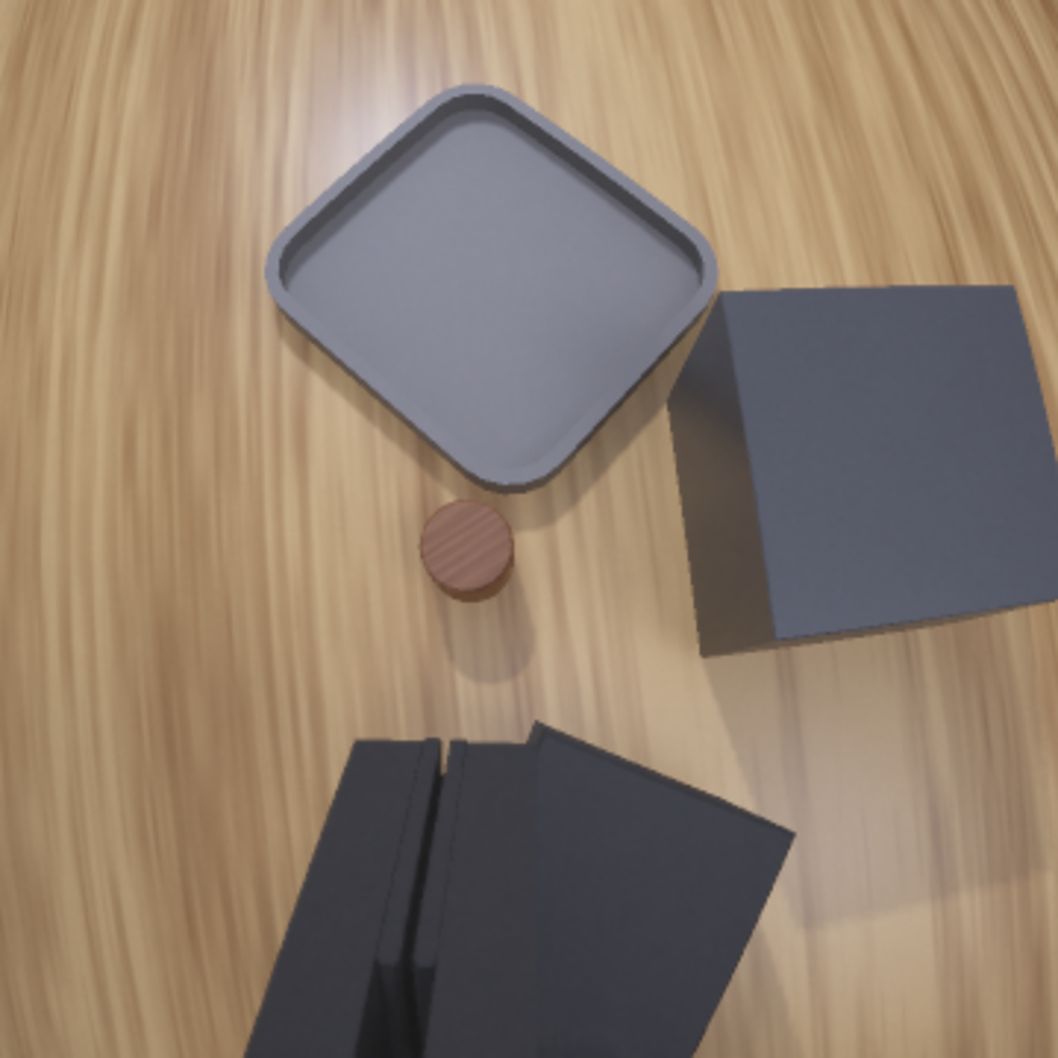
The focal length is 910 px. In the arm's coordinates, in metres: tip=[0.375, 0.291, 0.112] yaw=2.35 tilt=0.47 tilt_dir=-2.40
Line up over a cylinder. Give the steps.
Cylinder: at (468, 551)
Going straight down, the gripper lands at: (482, 754)
Gap right in the image ≈ -0.003 m
Gap up in the image ≈ 0.044 m
Image right, in the arm's axes = (cos(yaw), sin(yaw)) = (cos(2.35), sin(2.35)) = (-0.703, 0.711)
Image up, in the arm's axes = (-sin(yaw), cos(yaw)) = (-0.711, -0.703)
Move = gap right * image right + gap up * image up = -0.003 * (-0.703, 0.711) + 0.044 * (-0.711, -0.703) = (-0.029, -0.033) m
Goal = tip + move = (0.375, 0.291) + (-0.029, -0.033) = (0.346, 0.258) m
Length of the move = sqrt((-0.029)^2 + (-0.033)^2) = 0.044 m
Lined up before moving (within 0.02 m)? 0.044 >= 0.02, so no
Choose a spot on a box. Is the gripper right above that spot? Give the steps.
Box: at (639, 900)
Going straight down, the gripper lands at: (482, 754)
Gap right in the image ≈ 0.028 m
Gap up in the image ≈ -0.020 m
Image right, in the arm's axes = (cos(yaw), sin(yaw)) = (cos(2.35), sin(2.35)) = (-0.703, 0.711)
Image up, in the arm's axes = (-sin(yaw), cos(yaw)) = (-0.711, -0.703)
Move = gap right * image right + gap up * image up = 0.028 * (-0.703, 0.711) + (-0.020) * (-0.711, -0.703) = (-0.005, 0.034) m
Goal = tip + move = (0.375, 0.291) + (-0.005, 0.034) = (0.370, 0.325) m
Length of the move = sqrt((-0.005)^2 + 0.034^2) = 0.034 m
Lined up (within 0.02 m)? 0.034 >= 0.02, so no
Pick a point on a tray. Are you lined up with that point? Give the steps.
Tray: at (492, 283)
Going straight down, the gripper lands at: (482, 754)
Gap right in the image ≈ 0.000 m
Gap up in the image ≈ 0.115 m
Image right, in the arm's axes = (cos(yaw), sin(yaw)) = (cos(2.35), sin(2.35)) = (-0.703, 0.711)
Image up, in the arm's axes = (-sin(yaw), cos(yaw)) = (-0.711, -0.703)
Move = gap right * image right + gap up * image up = 0.000 * (-0.703, 0.711) + 0.115 * (-0.711, -0.703) = (-0.082, -0.081) m
Goal = tip + move = (0.375, 0.291) + (-0.082, -0.081) = (0.293, 0.210) m
Length of the move = sqrt((-0.082)^2 + (-0.081)^2) = 0.115 m
Lined up (within 0.02 m)? 0.115 >= 0.02, so no
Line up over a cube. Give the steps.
Cube: at (865, 465)
Going straight down, the gripper lands at: (482, 754)
Gap right in the image ≈ 0.069 m
Gap up in the image ≈ 0.053 m
Image right, in the arm's axes = (cos(yaw), sin(yaw)) = (cos(2.35), sin(2.35)) = (-0.703, 0.711)
Image up, in the arm's axes = (-sin(yaw), cos(yaw)) = (-0.711, -0.703)
Move = gap right * image right + gap up * image up = 0.069 * (-0.703, 0.711) + 0.053 * (-0.711, -0.703) = (-0.086, 0.012) m
Goal = tip + move = (0.375, 0.291) + (-0.086, 0.012) = (0.289, 0.303) m
Length of the move = sqrt((-0.086)^2 + 0.012^2) = 0.087 m
Lined up before moving (within 0.02 m)? 0.087 >= 0.02, so no
